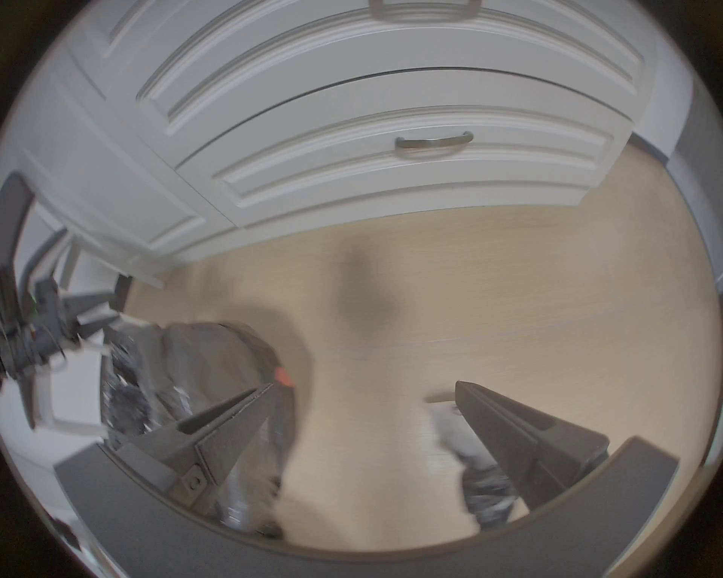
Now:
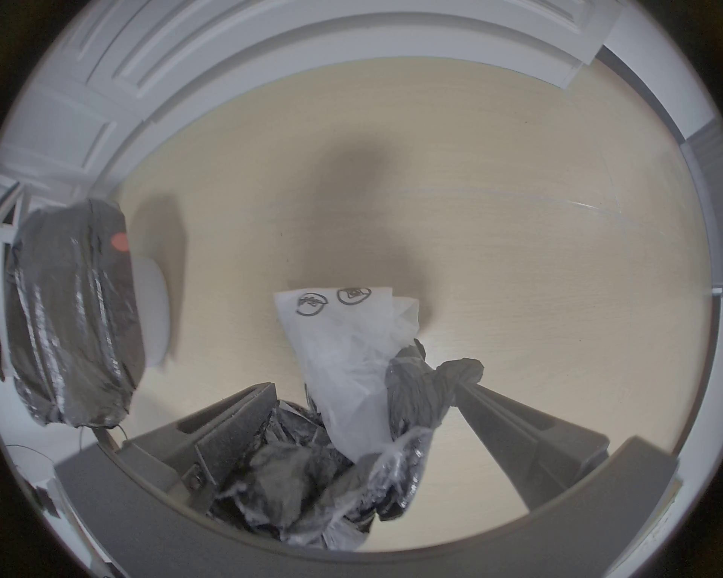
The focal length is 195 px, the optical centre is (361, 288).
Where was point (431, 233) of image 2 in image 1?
[512, 359]
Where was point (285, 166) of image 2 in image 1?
[414, 312]
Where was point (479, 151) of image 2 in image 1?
[533, 296]
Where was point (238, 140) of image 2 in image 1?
[360, 277]
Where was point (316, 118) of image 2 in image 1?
[428, 271]
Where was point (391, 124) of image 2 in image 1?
[481, 281]
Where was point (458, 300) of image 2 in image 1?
[528, 394]
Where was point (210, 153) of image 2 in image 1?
[331, 281]
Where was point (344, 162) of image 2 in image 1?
[457, 313]
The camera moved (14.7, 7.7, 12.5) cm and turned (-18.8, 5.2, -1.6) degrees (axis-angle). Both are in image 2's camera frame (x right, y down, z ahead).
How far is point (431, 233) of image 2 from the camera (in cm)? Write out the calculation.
Same point in image 1: (512, 359)
Lens distortion: too large to triangulate
Estimated depth ~ 16.9 cm
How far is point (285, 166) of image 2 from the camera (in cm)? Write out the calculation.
Same point in image 1: (414, 312)
Lens distortion: too large to triangulate
Estimated depth ~ 19.4 cm
